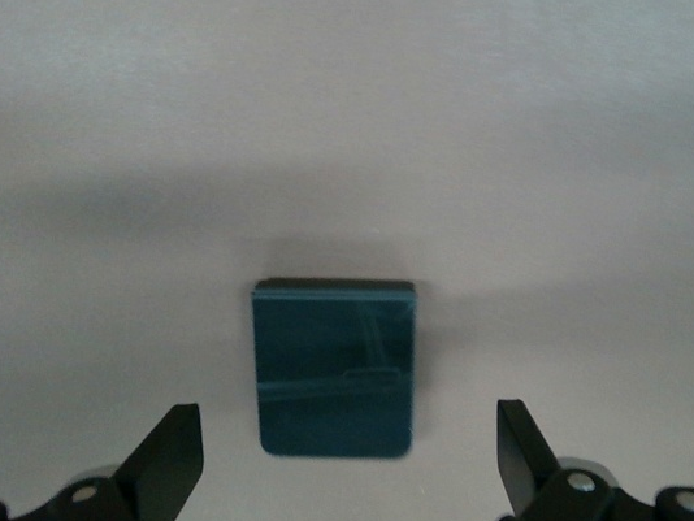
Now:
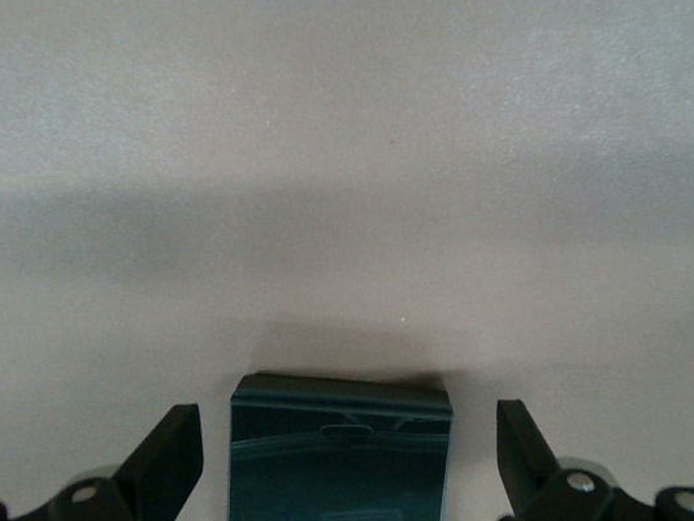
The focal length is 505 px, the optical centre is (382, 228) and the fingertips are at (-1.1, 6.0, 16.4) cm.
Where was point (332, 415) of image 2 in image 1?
[328, 303]
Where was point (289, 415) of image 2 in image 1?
[295, 304]
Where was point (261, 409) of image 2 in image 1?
[277, 301]
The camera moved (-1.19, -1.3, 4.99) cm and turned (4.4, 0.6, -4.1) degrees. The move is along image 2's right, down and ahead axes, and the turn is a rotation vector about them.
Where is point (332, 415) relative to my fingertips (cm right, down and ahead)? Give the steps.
Same point in image 1: (328, 303)
Lens distortion: small
With the camera's turn undone = (328, 303) rotated by (-4.4, -0.6, 4.1) degrees = (315, 339)
Parallax in y = 339 - 415 = -76 px
Pixels from centre = 339 - 228 = 111 px
Depth = (focal length * move down - pixels from centre * move ahead) / parallax = (505 * (-1.3) - 111 * 4.99) / (-76) = (-656.5 - 553.89) / (-76) = -1210.39 / (-76) = 15.9 cm
Right of the camera = (x - centre x) * depth / focal length = (332 - 382) * 15.9 / 505 = -1.6 cm
Down from the camera = (y - centre y) * depth / focal length = (415 - 228) * 15.9 / 505 = 5.9 cm
From the fingertips = (right, down, depth) - fingertips = (-1.6, 5.9, 15.9) - (-1.1, 6.0, 16.4) = (-0.5, -0.1, -0.5) cm
If I closed now, would that point be between the fingertips? yes
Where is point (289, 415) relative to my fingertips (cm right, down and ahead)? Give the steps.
Same point in image 1: (295, 304)
Lens distortion: small
With the camera's turn undone = (295, 304) rotated by (-4.4, -0.6, 4.1) degrees = (282, 338)
Parallax in y = 338 - 415 = -77 px
Pixels from centre = 338 - 228 = 110 px
Depth = (focal length * move down - pixels from centre * move ahead) / parallax = (505 * (-1.3) - 110 * 4.99) / (-77) = (-656.5 - 548.9) / (-77) = -1205.4 / (-77) = 15.7 cm
Right of the camera = (x - centre x) * depth / focal length = (289 - 382) * 15.7 / 505 = -2.9 cm
Down from the camera = (y - centre y) * depth / focal length = (415 - 228) * 15.7 / 505 = 5.8 cm
From the fingertips = (right, down, depth) - fingertips = (-2.9, 5.8, 15.7) - (-1.1, 6.0, 16.4) = (-1.8, -0.2, -0.7) cm
If I closed now, would that point be between the fingertips? yes
